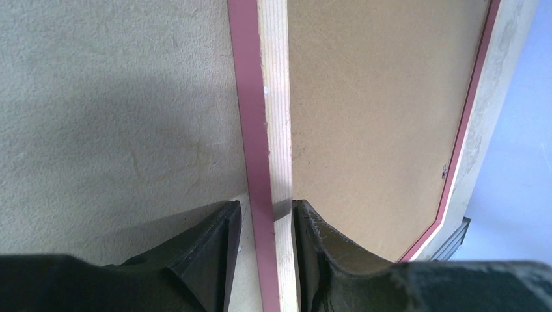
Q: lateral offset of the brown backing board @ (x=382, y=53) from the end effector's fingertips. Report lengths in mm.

84 millimeters to the right.

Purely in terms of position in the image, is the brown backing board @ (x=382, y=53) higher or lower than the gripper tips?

Higher.

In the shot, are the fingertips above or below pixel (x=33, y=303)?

Above.

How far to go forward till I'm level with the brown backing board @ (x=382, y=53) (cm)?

11.5 centimeters.

